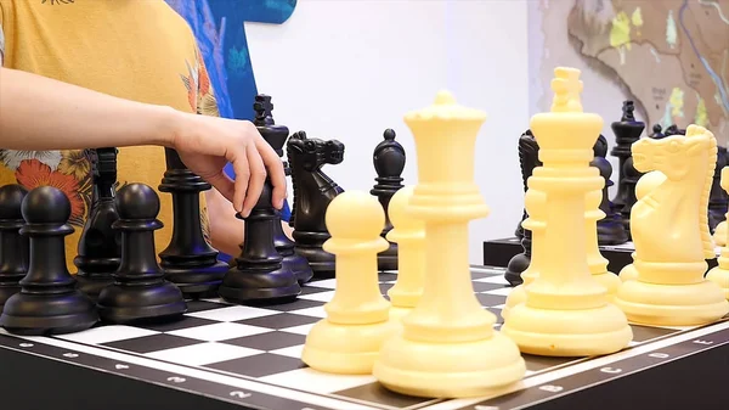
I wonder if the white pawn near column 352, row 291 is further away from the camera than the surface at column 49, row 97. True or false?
False

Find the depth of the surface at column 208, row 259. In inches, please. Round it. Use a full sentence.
Relative to the camera, the surface at column 208, row 259 sits at a depth of 47 in.

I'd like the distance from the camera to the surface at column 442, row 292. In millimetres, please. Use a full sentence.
Relative to the camera, the surface at column 442, row 292 sits at a depth of 858 mm.

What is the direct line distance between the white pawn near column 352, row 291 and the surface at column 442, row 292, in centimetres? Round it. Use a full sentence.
The surface at column 442, row 292 lies at a distance from the white pawn near column 352, row 291 of about 7 cm.

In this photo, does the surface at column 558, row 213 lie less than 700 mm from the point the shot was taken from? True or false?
False

